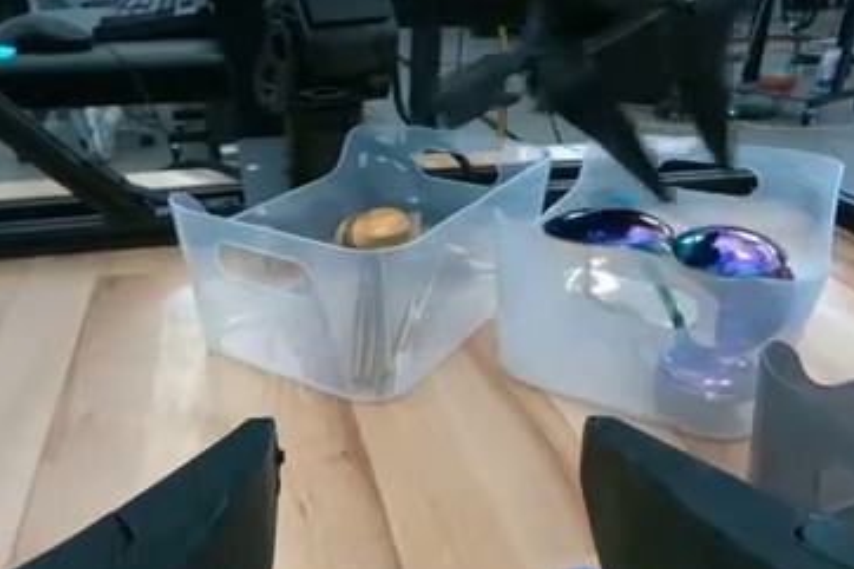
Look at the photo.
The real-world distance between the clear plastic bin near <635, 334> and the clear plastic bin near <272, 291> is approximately 0.162 meters.
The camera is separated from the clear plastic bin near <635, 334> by 0.311 meters.
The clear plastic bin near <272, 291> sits 0.358 meters from the camera.
